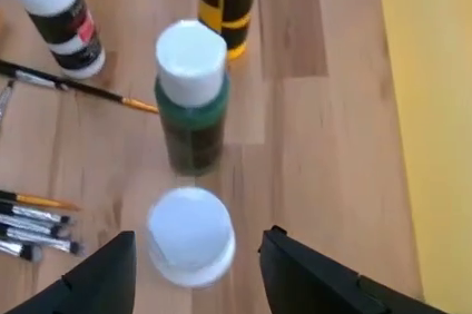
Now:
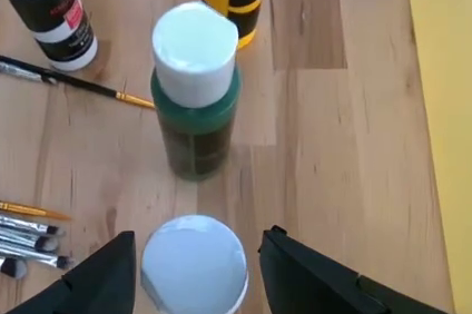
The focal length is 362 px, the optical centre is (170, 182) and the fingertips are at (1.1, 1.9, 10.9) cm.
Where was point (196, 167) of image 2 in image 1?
[193, 162]
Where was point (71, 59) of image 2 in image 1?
[82, 68]
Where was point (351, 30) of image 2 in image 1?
[331, 44]
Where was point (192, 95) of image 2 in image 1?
[188, 95]
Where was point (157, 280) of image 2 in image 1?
[161, 246]
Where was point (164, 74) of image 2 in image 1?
[165, 78]
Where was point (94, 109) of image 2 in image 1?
[102, 112]
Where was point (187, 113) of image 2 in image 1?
[184, 111]
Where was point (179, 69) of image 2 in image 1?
[178, 74]
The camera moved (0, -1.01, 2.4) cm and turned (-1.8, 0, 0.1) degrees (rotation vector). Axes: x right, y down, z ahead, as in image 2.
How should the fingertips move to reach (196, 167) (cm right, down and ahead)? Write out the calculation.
In image 1: (193, 162)
Lens distortion: small
Without the rotation = (193, 162) rotated by (1.8, 0, -0.1) degrees = (193, 151)
Parallax in y = 151 - 167 = -16 px
Pixels from centre = 151 - 182 = -31 px
Depth = (focal length · move down - pixels from centre · move ahead) / parallax = (362 · (-1.01) - (-31) · 2.4) / (-16) = (-365.62 - (-74.4)) / (-16) = -291.22 / (-16) = 18.2 cm
Right of the camera = (x - centre x) · depth / focal length = (196 - 170) · 18.2 / 362 = 1.3 cm
Down from the camera = (y - centre y) · depth / focal length = (167 - 182) · 18.2 / 362 = -0.8 cm
Offset = (right, down, depth) - fingertips = (1.3, -0.8, 18.2) - (1.1, 1.9, 10.9) = (0.2, -2.7, 7.3) cm
Between the fingers? no
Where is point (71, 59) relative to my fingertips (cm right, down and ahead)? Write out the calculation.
In image 1: (82, 68)
Lens distortion: small
Without the rotation = (82, 68) rotated by (1.8, 0, -0.1) degrees = (81, 56)
Parallax in x = 81 - 71 = 10 px
Pixels from centre = 81 - 170 = -89 px
Depth = (focal length · move right - pixels from centre · move ahead) / parallax = (362 · 0 - (-89) · 2.4) / 10 = (0 - (-213.6)) / 10 = 213.6 / 10 = 21.4 cm
Right of the camera = (x - centre x) · depth / focal length = (71 - 170) · 21.4 / 362 = -5.9 cm
Down from the camera = (y - centre y) · depth / focal length = (59 - 182) · 21.4 / 362 = -7.3 cm
Offset = (right, down, depth) - fingertips = (-5.9, -7.3, 21.4) - (1.1, 1.9, 10.9) = (-7.0, -9.2, 10.5) cm
Between the fingers? no
